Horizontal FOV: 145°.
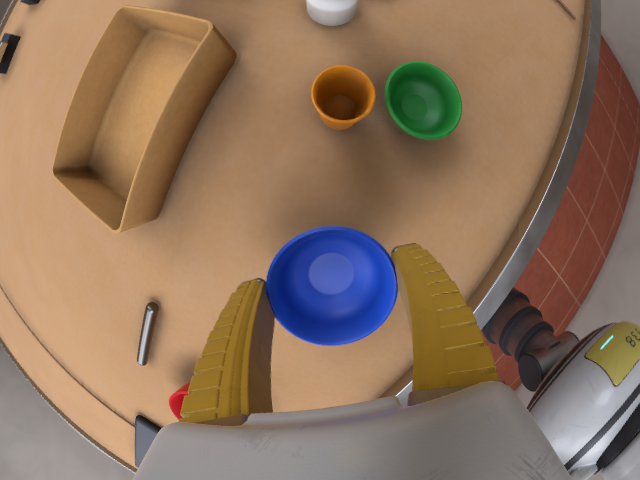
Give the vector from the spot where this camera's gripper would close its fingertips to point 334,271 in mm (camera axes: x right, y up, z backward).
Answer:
(3, 6, -22)

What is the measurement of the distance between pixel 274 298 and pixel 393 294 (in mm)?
78

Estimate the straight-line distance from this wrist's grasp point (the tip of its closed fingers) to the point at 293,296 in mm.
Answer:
35

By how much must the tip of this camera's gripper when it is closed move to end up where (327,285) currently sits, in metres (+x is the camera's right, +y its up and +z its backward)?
(-0.002, -0.006, -0.025)

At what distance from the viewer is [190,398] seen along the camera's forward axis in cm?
6.4

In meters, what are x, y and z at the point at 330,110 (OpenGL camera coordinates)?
(0.008, 0.103, -0.183)

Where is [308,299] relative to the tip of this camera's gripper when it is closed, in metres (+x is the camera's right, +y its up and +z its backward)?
(-0.016, -0.016, -0.024)

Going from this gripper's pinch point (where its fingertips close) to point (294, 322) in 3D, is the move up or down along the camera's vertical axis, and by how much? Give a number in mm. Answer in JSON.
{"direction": "down", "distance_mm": 29}

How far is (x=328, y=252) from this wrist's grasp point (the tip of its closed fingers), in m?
0.027

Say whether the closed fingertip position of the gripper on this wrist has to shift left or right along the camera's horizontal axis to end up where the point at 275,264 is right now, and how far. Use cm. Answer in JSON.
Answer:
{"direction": "left", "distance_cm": 3.5}

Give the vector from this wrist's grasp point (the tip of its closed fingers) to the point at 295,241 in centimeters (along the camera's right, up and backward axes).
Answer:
(-2.2, 2.8, 1.6)

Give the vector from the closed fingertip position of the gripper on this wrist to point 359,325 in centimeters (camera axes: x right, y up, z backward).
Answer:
(2.1, -3.2, -0.8)

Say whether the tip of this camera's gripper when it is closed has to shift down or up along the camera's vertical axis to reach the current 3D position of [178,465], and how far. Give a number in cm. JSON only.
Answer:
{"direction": "down", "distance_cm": 1.7}

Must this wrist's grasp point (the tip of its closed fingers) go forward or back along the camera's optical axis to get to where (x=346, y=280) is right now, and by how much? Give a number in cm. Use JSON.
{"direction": "forward", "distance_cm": 2.4}

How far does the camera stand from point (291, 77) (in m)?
0.184

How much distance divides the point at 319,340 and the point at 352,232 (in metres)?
0.080

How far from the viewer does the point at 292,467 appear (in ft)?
0.103

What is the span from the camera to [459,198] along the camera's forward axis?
0.207 metres

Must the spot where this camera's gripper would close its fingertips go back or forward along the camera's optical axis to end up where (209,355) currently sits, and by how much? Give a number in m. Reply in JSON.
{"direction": "back", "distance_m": 0.077}

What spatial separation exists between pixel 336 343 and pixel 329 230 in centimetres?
8.1
